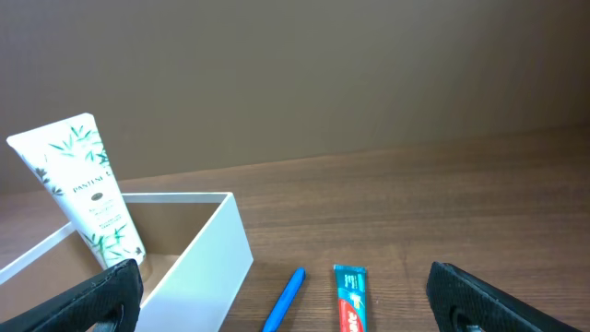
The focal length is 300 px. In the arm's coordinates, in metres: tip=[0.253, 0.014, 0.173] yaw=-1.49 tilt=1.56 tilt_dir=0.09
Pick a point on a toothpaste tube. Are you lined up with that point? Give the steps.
Toothpaste tube: at (351, 275)
Going straight down, the gripper lands: below the image
Error right in the image ~ 0.033 m
Error up in the image ~ 0.167 m
Image right, in the arm's axes = (cos(yaw), sin(yaw)) = (cos(-1.49), sin(-1.49)) = (0.081, -0.997)
Image up, in the arm's axes = (-sin(yaw), cos(yaw)) = (0.997, 0.081)
Move = error right * image right + error up * image up = 0.033 * (0.081, -0.997) + 0.167 * (0.997, 0.081) = (0.169, -0.019) m
Target = tip + move = (0.253, 0.014) + (0.169, -0.019) = (0.422, -0.005) m
Distance to move = sqrt(0.169**2 + (-0.019)**2) = 0.170 m
Lined up (within 0.02 m)? 0.170 >= 0.02, so no
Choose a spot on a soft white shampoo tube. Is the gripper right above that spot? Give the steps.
Soft white shampoo tube: at (60, 148)
Going straight down, the gripper lands: below the image
Error right in the image ~ -0.237 m
Error up in the image ~ 0.201 m
Image right, in the arm's axes = (cos(yaw), sin(yaw)) = (cos(-1.49), sin(-1.49)) = (0.081, -0.997)
Image up, in the arm's axes = (-sin(yaw), cos(yaw)) = (0.997, 0.081)
Move = error right * image right + error up * image up = -0.237 * (0.081, -0.997) + 0.201 * (0.997, 0.081) = (0.181, 0.253) m
Target = tip + move = (0.253, 0.014) + (0.181, 0.253) = (0.434, 0.267) m
Distance to move = sqrt(0.181**2 + 0.253**2) = 0.311 m
Lined up (within 0.02 m)? 0.311 >= 0.02, so no
